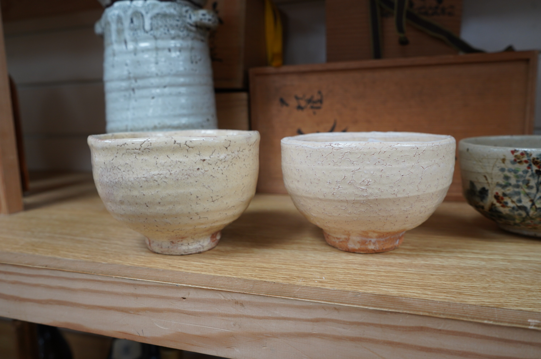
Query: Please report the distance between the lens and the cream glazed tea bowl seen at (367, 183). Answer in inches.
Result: 12.4 inches
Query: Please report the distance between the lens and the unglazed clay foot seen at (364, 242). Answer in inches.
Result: 13.9 inches
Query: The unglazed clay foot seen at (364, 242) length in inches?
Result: 2.1 inches
